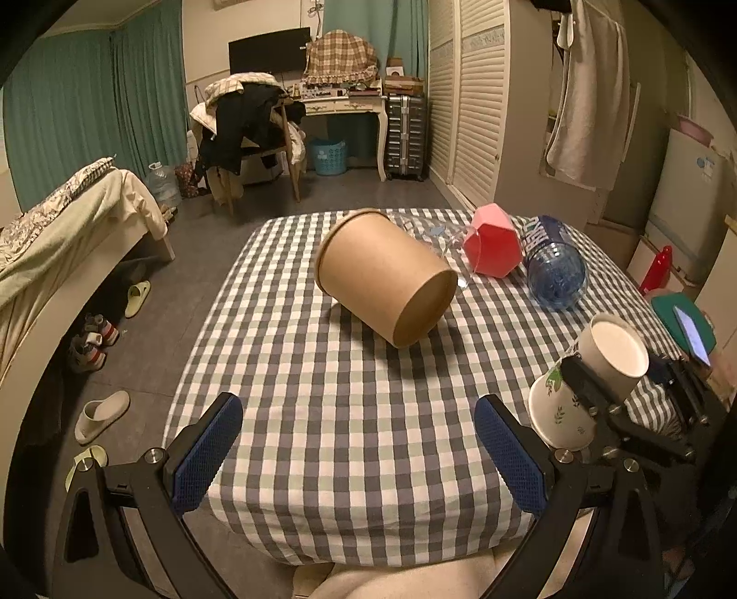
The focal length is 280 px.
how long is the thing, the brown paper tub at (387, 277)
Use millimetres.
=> 115 millimeters
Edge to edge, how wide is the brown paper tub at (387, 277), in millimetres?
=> 75 millimeters
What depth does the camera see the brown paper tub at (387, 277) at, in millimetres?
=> 190 millimeters
